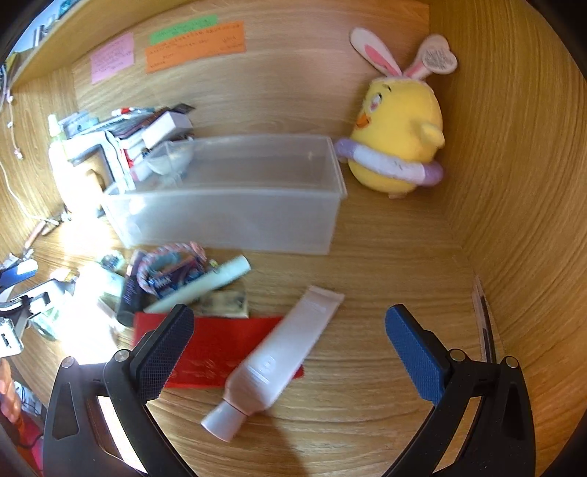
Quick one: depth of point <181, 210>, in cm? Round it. About 19 cm.
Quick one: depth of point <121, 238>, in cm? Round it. About 23 cm.
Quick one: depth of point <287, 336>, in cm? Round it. About 15 cm.
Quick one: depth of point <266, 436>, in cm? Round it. About 11 cm.
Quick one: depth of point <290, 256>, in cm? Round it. About 23 cm.
